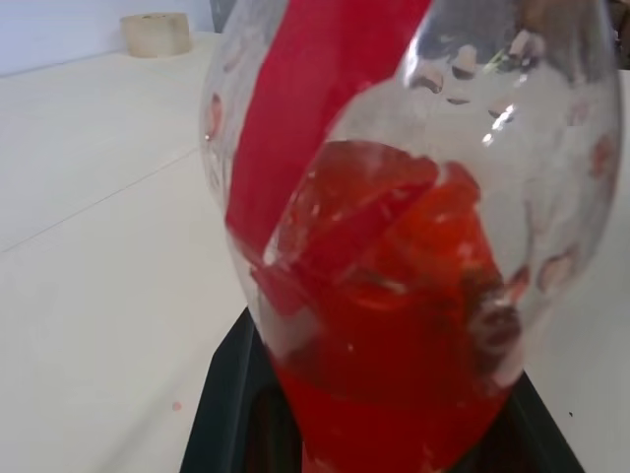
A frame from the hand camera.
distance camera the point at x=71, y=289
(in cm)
18.6 cm
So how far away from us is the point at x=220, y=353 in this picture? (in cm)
6.6 cm
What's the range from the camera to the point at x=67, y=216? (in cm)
23.8 cm
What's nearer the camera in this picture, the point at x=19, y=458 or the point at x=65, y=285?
the point at x=19, y=458
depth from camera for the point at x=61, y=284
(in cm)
19.0 cm
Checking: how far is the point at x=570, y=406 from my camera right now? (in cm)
14.1 cm
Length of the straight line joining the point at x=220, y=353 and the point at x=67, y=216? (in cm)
22.2 cm
